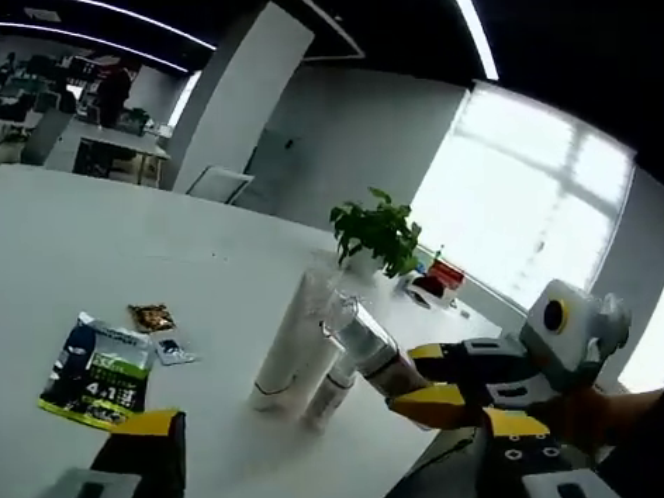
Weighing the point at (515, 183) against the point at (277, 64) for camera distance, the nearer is the point at (515, 183).
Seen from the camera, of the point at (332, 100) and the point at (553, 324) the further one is the point at (332, 100).
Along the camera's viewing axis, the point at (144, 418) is 0.08 m out.
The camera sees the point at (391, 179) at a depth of 2.84 m.
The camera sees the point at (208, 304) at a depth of 0.48 m.
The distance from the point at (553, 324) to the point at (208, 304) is 0.49 m.
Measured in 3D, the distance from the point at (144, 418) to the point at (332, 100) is 3.77 m.
